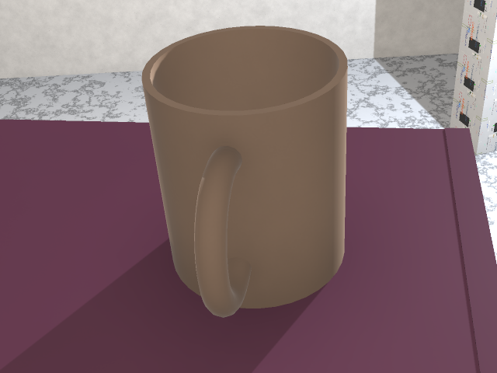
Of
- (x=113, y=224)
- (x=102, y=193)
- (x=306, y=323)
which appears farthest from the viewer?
(x=102, y=193)

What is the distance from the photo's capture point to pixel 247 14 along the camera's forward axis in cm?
344.3

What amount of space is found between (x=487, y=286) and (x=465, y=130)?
0.119 meters

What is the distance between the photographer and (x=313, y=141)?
0.743 ft

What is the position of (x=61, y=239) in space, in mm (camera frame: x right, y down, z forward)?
(-84, 24, 304)

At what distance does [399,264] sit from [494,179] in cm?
249.1

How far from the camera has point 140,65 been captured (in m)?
3.616

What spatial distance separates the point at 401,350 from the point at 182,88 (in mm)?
130

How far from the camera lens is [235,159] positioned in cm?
21.4

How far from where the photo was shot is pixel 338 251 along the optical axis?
27.1 centimetres

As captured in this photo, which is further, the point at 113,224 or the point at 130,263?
the point at 113,224

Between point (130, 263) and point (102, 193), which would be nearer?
point (130, 263)

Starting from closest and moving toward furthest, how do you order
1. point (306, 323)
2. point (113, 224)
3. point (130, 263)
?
point (306, 323)
point (130, 263)
point (113, 224)

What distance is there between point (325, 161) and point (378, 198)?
3.37 inches

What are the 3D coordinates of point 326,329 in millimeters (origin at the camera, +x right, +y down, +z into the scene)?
(29, 53, 250)

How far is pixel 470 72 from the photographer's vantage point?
104.12 inches

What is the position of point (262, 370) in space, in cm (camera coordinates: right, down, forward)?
(0.5, 6.4, 23.6)

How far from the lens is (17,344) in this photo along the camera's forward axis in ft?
0.833

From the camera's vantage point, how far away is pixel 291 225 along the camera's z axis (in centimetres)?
24.1

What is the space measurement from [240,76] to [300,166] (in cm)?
6.9

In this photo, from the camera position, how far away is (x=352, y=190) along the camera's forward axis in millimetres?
320

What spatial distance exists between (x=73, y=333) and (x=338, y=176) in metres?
0.116
